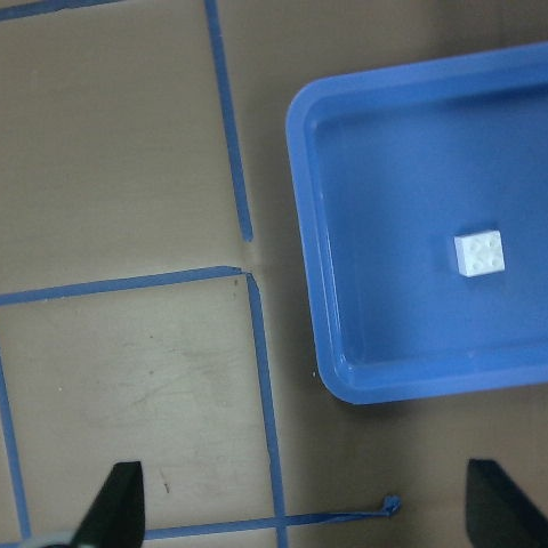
- What is the Euclidean distance from the gripper fingertips to the shallow blue plastic tray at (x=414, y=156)?
A. 18.6 cm
B. 35.8 cm
- B
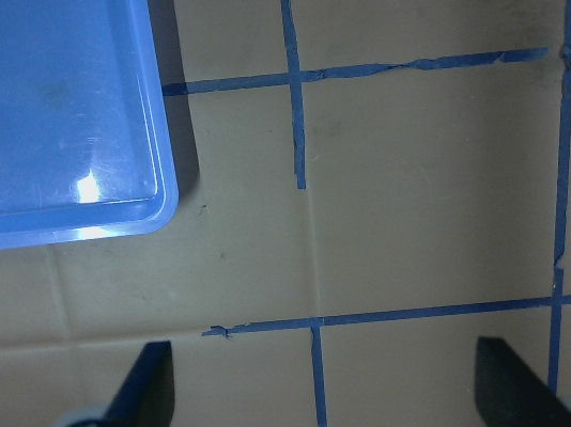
- What is the Euclidean distance from the gripper fingertips to the shallow blue plastic tray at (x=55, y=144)?
A. 36.9 cm
B. 59.1 cm
- A
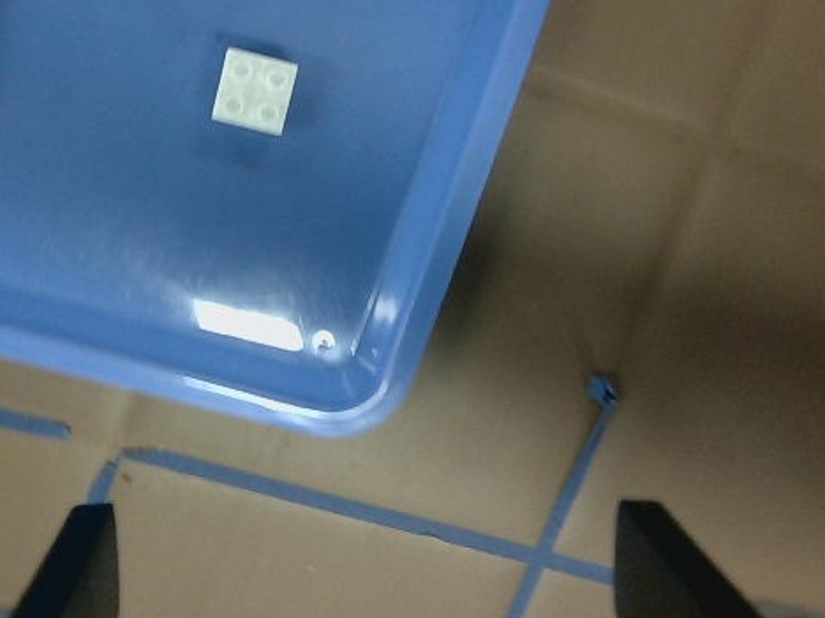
- What is the Euclidean distance from the gripper fingertips to the shallow blue plastic tray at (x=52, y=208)?
A. 44.3 cm
B. 30.7 cm
- B
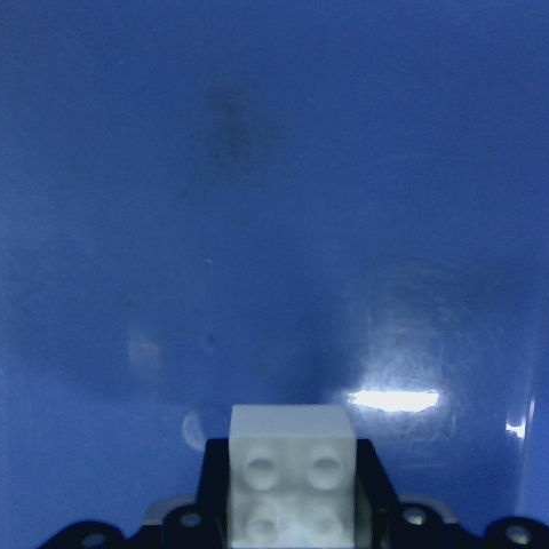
- What is the Euclidean distance from the gripper fingertips to the shallow blue plastic tray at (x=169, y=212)?
A. 4.8 cm
B. 15.2 cm
C. 8.5 cm
D. 27.1 cm
- C
